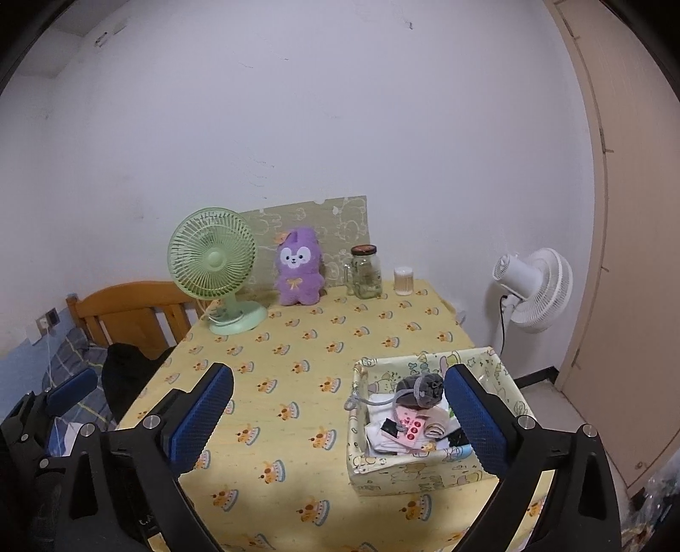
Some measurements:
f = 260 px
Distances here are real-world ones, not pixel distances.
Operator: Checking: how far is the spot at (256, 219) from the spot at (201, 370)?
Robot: approx 47.6 centimetres
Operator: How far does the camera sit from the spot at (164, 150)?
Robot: About 64.1 centimetres.
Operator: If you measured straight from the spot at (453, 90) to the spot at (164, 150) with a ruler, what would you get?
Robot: That's roughly 97.0 centimetres.
